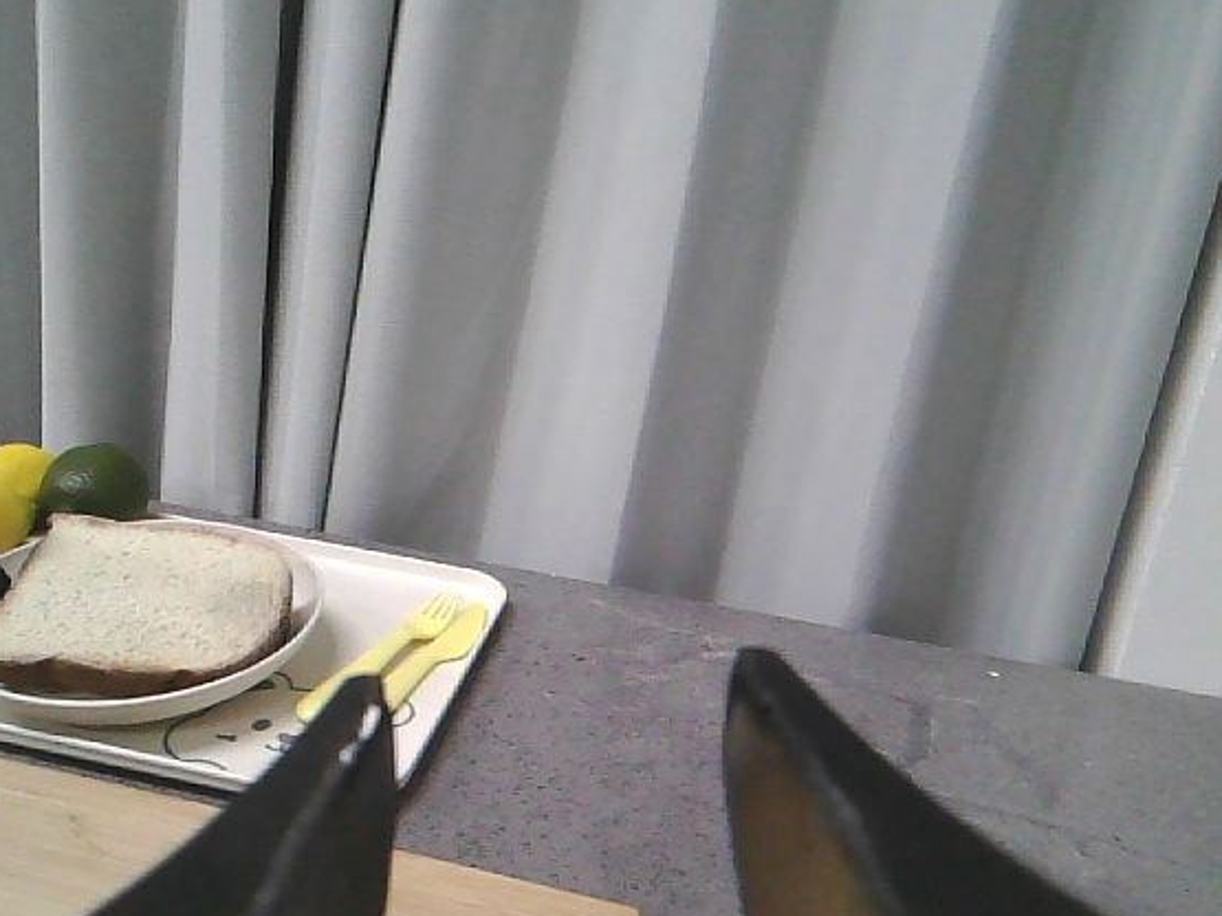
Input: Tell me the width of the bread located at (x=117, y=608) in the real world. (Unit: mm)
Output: 141 mm
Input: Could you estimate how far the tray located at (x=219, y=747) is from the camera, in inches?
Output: 21 in
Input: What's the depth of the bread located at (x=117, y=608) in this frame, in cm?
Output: 56 cm
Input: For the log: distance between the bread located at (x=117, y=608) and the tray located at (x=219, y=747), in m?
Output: 0.09 m
